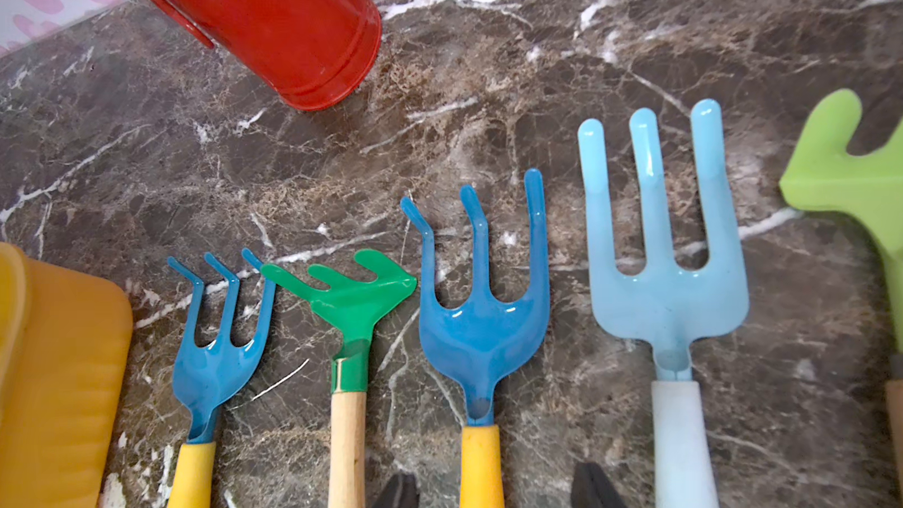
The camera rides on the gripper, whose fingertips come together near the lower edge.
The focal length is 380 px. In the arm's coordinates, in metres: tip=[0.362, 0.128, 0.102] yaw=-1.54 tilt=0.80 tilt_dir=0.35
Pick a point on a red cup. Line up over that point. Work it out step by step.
Red cup: pixel (277, 1)
Where the gripper would land: (553, 452)
Offset right in the picture: about -0.127 m
Offset up in the picture: about 0.214 m
Picture right, in the arm's axes = (cos(yaw), sin(yaw)) = (cos(-1.54), sin(-1.54)) = (0.031, -1.000)
Picture up, in the arm's axes = (-sin(yaw), cos(yaw)) = (1.000, 0.031)
Move = offset right * picture right + offset up * picture up = -0.127 * (0.031, -1.000) + 0.214 * (1.000, 0.031) = (0.210, 0.134) m
Goal = tip + move = (0.362, 0.128) + (0.210, 0.134) = (0.572, 0.262) m
Length of the move = sqrt(0.210^2 + 0.134^2) = 0.249 m
Lined up before the move (within 0.02 m)? 0.249 >= 0.02, so no
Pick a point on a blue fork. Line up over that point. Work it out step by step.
Blue fork: pixel (214, 369)
Where the gripper would land: (553, 452)
Offset right in the picture: about -0.210 m
Offset up in the picture: about 0.038 m
Picture right, in the arm's axes = (cos(yaw), sin(yaw)) = (cos(-1.54), sin(-1.54)) = (0.031, -1.000)
Picture up, in the arm's axes = (-sin(yaw), cos(yaw)) = (1.000, 0.031)
Move = offset right * picture right + offset up * picture up = -0.210 * (0.031, -1.000) + 0.038 * (1.000, 0.031) = (0.031, 0.211) m
Goal = tip + move = (0.362, 0.128) + (0.031, 0.211) = (0.393, 0.339) m
Length of the move = sqrt(0.031^2 + 0.211^2) = 0.213 m
Lined up before the move (within 0.02 m)? 0.213 >= 0.02, so no
